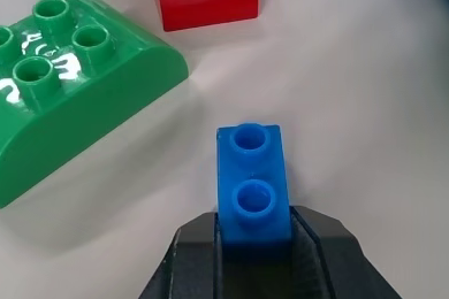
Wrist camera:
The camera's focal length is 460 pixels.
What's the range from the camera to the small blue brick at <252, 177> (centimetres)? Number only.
9.6

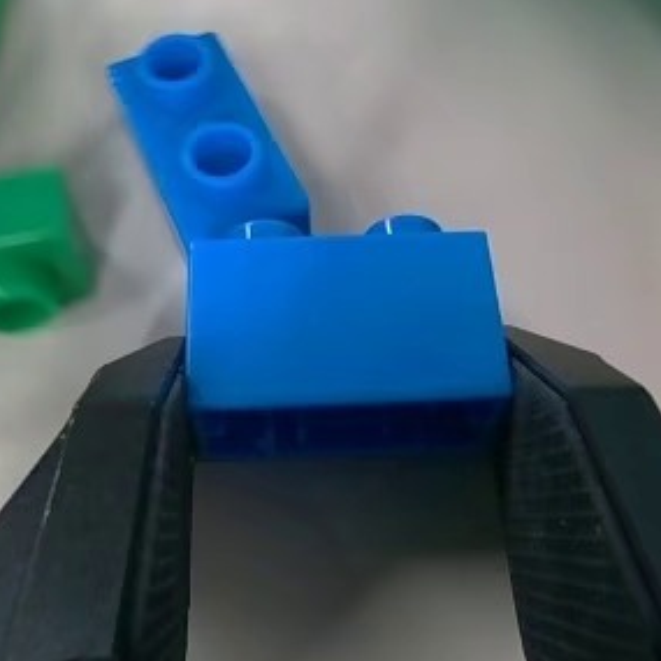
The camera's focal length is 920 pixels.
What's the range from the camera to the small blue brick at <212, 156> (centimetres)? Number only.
11.1

